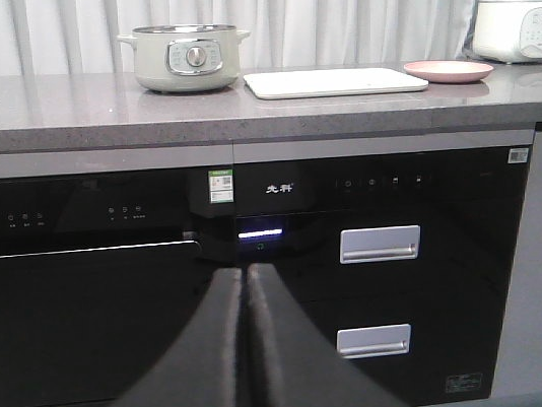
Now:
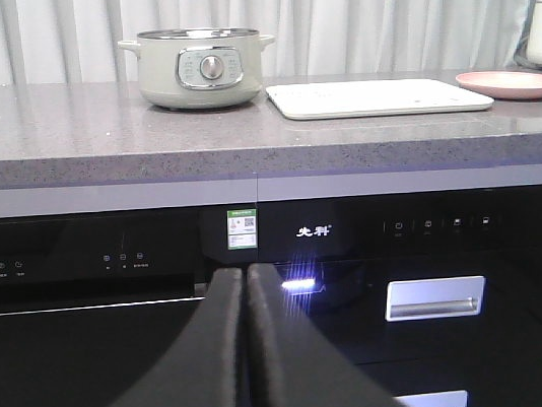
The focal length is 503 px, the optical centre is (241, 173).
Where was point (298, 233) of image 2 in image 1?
[267, 190]
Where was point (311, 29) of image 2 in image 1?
[284, 26]
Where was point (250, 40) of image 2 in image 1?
[228, 34]
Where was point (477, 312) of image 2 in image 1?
[415, 256]
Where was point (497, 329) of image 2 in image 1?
[433, 271]
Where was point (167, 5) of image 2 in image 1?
[158, 5]
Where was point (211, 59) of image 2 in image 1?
[196, 49]
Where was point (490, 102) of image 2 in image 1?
[426, 84]
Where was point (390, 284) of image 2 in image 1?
[342, 232]
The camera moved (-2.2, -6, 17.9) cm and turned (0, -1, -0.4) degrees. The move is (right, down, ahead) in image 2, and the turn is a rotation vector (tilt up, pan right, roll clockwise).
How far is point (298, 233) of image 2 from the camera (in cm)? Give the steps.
Match in image 1: (267, 190)
Lens distortion: small
Without the rotation = (267, 190) rotated by (0, 1, 0.4) degrees = (276, 190)
Disparity in y = 190 - 233 = -43 px
Pixels from centre = 190 - 173 = 17 px
Depth = (focal length · move down - pixels from centre · move ahead) / disparity = (503 · (-6) - 17 · 17.9) / (-43) = (-3018 - 304.3) / (-43) = -3322.3 / (-43) = 77.3 cm
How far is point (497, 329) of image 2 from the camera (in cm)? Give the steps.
Match in image 1: (433, 271)
Lens distortion: small
Without the rotation = (433, 271) rotated by (0, 1, 0.4) degrees = (442, 273)
Disparity in y = 273 - 329 = -56 px
Pixels from centre = 273 - 173 = 100 px
Depth = (focal length · move down - pixels from centre · move ahead) / disparity = (503 · (-6) - 100 · 17.9) / (-56) = (-3018 - 1790) / (-56) = -4808 / (-56) = 85.9 cm
